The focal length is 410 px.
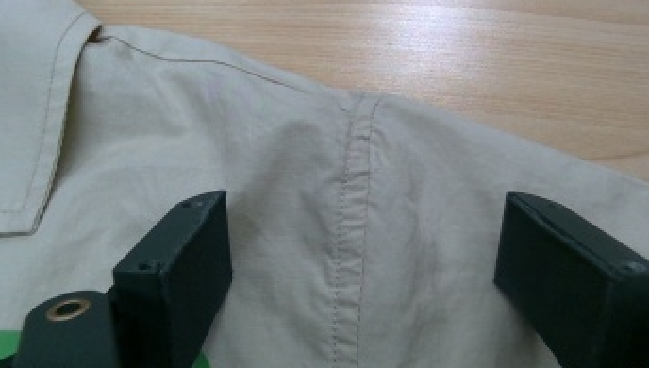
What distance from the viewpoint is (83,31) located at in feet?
0.427

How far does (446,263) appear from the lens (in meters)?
0.093

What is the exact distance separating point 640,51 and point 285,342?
0.153 metres

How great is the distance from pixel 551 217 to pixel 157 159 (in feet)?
0.311

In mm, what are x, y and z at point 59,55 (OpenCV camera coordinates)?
(-80, -39, 125)

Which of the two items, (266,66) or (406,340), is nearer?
(406,340)

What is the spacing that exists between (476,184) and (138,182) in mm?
84

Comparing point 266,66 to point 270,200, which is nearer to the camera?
point 270,200

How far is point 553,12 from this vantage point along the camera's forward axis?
0.502 ft

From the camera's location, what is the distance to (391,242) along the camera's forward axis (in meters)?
0.093

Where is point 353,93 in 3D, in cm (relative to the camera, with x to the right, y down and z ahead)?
(0.8, -2.5, 11.3)

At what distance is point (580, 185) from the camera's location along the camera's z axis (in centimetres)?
9.8

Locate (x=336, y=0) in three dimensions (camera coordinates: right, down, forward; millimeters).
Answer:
(5, -70, 158)

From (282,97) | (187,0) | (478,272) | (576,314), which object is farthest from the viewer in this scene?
(187,0)

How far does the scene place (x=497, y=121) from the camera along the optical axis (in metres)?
0.126

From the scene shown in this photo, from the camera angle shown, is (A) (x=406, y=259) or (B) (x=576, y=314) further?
(A) (x=406, y=259)

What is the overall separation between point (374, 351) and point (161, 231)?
0.162 feet

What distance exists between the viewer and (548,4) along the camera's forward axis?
15.5 centimetres

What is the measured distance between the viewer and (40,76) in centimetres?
12.3

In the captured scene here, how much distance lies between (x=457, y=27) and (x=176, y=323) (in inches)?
5.34

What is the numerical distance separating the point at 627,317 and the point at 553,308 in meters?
0.013

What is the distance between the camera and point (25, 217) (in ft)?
0.326

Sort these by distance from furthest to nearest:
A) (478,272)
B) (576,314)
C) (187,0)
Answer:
(187,0), (478,272), (576,314)
